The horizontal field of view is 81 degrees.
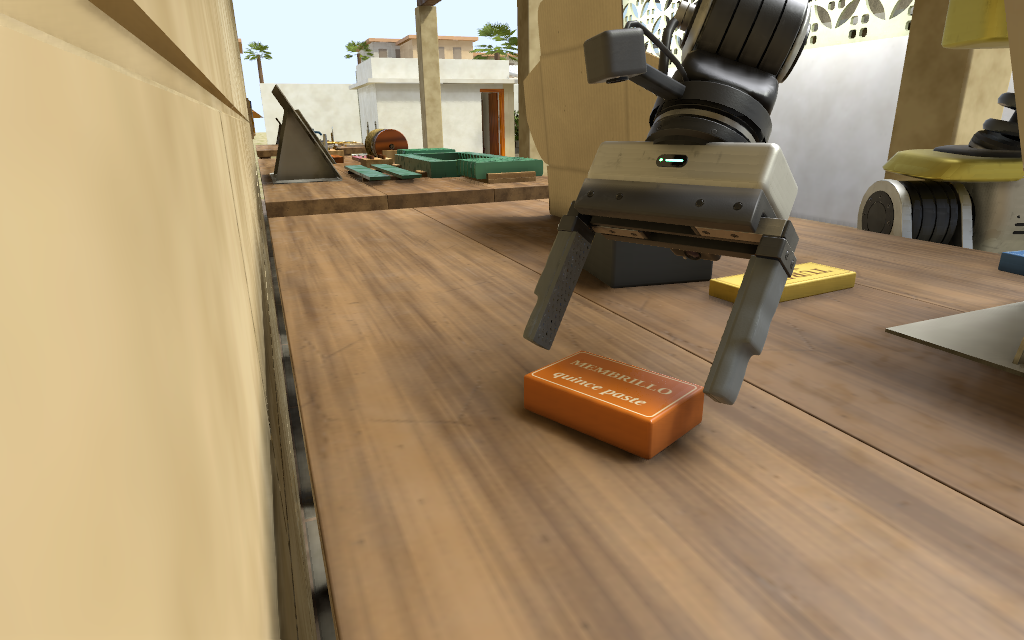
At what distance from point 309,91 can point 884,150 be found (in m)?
18.43

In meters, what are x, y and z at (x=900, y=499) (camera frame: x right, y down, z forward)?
(0.170, 0.079, 0.265)

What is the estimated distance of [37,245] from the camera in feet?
0.15

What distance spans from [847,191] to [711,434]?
5985 millimetres

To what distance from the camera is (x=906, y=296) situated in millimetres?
558

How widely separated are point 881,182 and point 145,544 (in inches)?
41.15

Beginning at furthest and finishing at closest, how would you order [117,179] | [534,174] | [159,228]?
[534,174] > [159,228] > [117,179]

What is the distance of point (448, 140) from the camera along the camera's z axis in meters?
15.14

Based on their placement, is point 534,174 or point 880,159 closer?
point 534,174

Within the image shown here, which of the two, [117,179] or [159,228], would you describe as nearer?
[117,179]

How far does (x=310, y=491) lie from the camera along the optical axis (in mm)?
1663

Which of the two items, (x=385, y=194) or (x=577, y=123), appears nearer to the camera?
(x=577, y=123)

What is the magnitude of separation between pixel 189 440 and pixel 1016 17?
55.8cm

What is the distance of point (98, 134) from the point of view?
0.07 meters

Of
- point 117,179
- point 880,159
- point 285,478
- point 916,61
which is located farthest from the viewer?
point 880,159

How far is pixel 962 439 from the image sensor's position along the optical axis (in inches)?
12.30

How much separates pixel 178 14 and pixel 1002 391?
45.9cm

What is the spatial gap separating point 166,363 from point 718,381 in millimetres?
255

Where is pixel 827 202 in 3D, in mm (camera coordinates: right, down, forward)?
(2933, -1092, 5624)

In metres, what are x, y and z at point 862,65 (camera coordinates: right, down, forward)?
(2.970, -2.156, 5.126)

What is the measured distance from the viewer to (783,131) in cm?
598.2

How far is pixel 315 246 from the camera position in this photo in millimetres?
834

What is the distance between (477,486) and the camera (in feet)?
0.92
